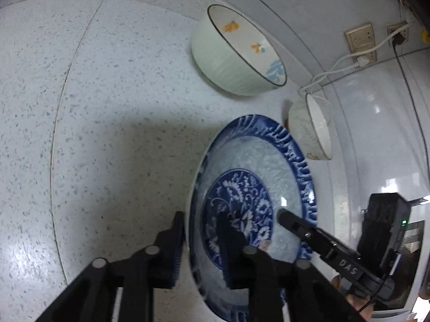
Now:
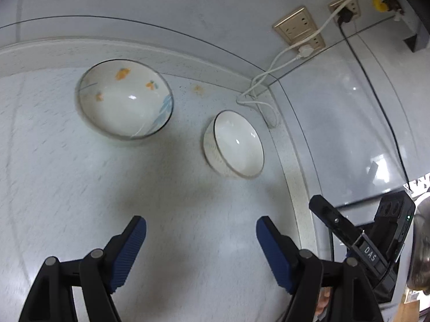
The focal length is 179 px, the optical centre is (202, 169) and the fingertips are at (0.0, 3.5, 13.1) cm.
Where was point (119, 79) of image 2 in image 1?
[226, 31]
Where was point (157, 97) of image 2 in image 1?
[263, 60]
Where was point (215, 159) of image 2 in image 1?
[304, 133]
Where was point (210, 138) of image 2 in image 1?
[302, 114]
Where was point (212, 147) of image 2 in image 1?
[304, 122]
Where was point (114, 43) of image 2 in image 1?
out of view
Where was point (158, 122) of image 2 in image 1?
[272, 80]
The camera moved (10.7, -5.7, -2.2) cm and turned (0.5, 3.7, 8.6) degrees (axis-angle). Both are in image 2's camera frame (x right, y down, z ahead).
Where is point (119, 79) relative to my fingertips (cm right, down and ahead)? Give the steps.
In image 1: (226, 31)
Lens distortion: too large to triangulate
Depth ≈ 20.8 cm
Right of the camera ≈ -11.8 cm
Down from the camera ≈ -12.8 cm
Offset = (right, down, depth) - fingertips = (-11.8, -12.8, 20.8) - (0.0, 3.5, 13.1) = (-11.8, -16.3, 7.7) cm
Between the fingers? no
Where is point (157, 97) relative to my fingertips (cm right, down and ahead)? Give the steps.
In image 1: (263, 60)
Lens distortion: too large to triangulate
Depth ≈ 23.0 cm
Right of the camera ≈ -6.4 cm
Down from the camera ≈ -10.1 cm
Offset = (right, down, depth) - fingertips = (-6.4, -10.1, 23.0) - (0.0, 3.5, 13.1) = (-6.4, -13.6, 9.9) cm
Between the fingers? no
